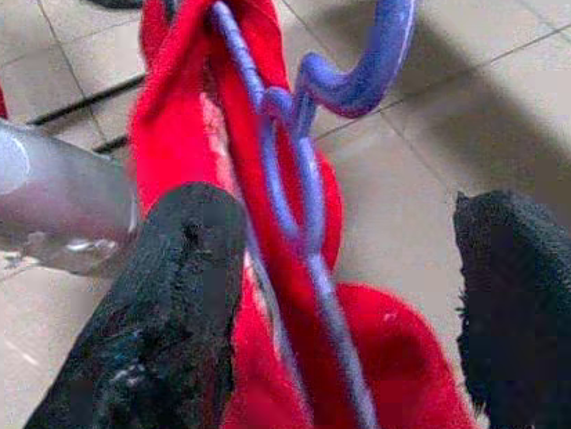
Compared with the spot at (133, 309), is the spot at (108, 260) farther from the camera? yes
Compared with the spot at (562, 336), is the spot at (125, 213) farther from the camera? yes
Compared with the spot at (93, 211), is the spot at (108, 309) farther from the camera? no
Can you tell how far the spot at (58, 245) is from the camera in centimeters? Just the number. 42.0
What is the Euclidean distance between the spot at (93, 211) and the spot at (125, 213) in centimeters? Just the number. 3.1
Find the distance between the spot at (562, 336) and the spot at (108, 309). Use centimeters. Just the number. 5.4
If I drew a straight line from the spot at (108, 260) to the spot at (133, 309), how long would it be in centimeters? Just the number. 41.2
